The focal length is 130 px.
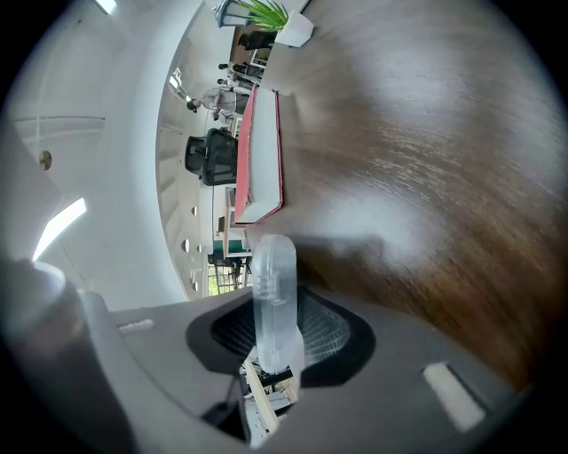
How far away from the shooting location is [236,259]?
126.06 inches

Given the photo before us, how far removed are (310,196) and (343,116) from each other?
0.258 ft

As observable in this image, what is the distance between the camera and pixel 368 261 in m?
0.077

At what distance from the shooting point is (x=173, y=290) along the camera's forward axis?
3277 millimetres

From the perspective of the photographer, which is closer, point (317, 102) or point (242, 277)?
point (317, 102)

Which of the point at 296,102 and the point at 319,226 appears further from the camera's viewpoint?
the point at 296,102

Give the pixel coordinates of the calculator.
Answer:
(273, 284)

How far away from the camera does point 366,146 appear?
0.074 meters

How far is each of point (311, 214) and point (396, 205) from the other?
0.254 ft

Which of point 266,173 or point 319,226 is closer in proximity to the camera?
point 319,226

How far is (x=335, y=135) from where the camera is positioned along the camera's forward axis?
0.098 metres

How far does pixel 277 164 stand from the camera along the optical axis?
190 mm

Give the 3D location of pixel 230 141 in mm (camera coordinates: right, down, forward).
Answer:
(-477, -720, 1018)

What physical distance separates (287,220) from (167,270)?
4.432 m

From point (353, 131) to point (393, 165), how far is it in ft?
0.139

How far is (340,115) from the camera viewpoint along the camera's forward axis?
8.9cm

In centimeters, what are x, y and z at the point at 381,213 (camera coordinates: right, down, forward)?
(5.8, -0.6, 6.9)

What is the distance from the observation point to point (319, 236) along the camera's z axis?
0.120 m
